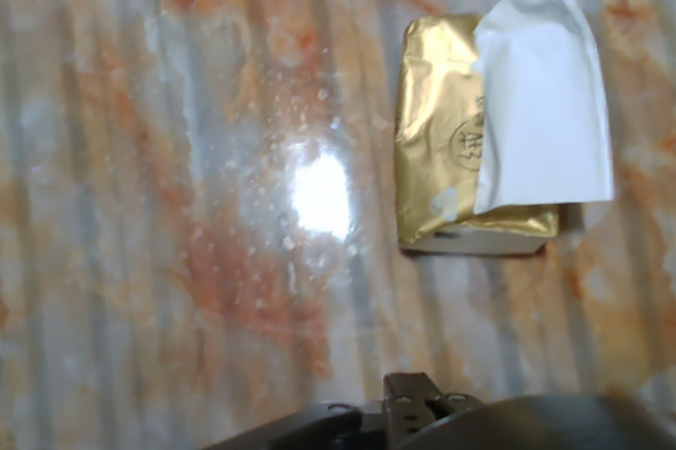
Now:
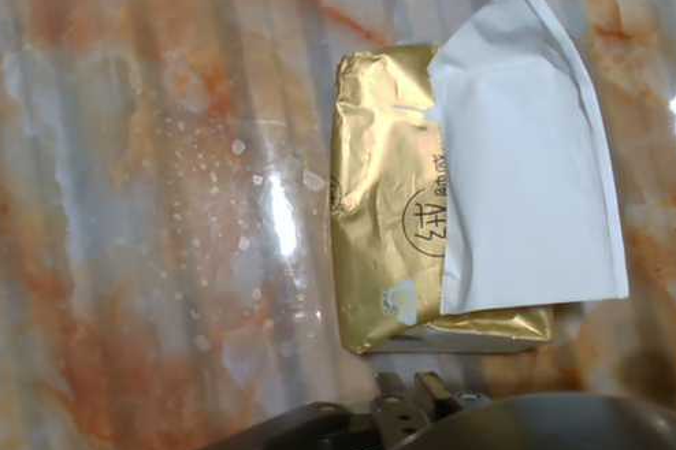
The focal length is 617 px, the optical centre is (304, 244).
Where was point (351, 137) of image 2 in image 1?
[413, 83]
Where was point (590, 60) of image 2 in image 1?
[601, 32]
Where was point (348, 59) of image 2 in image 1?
[414, 23]
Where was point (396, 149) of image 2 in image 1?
[447, 92]
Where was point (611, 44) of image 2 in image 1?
[619, 20]
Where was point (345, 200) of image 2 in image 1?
[406, 130]
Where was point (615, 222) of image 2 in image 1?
[606, 145]
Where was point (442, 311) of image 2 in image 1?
[475, 211]
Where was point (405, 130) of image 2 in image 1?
[455, 78]
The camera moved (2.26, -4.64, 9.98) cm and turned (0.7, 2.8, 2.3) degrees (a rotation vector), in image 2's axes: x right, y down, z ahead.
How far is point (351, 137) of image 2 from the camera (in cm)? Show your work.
Match in image 1: (413, 83)
Lens distortion: small
Corrected for the turn = (413, 83) rotated by (-0.7, -2.8, -2.3) degrees = (376, 89)
Shift in y = 89 − 137 = -48 px
Pixels from centre = 89 − 244 = -155 px
Depth = (focal length × move down − pixels from centre × move ahead) / shift = (617 × (-4.64) − (-155) × 9.98) / (-48) = (-2862.88 − (-1546.9)) / (-48) = -1315.98 / (-48) = 27.4 cm
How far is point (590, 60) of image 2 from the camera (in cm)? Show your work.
Match in image 1: (601, 32)
Lens distortion: small
Corrected for the turn = (601, 32) rotated by (-0.7, -2.8, -2.3) degrees = (555, 34)
Shift in x = 555 − 590 = -35 px
Pixels from centre = 555 − 304 = 251 px
Depth = (focal length × move right − pixels from centre × move ahead) / shift = (617 × 2.26 − 251 × 9.98) / (-35) = (1394.42 − 2504.98) / (-35) = -1110.56 / (-35) = 31.7 cm
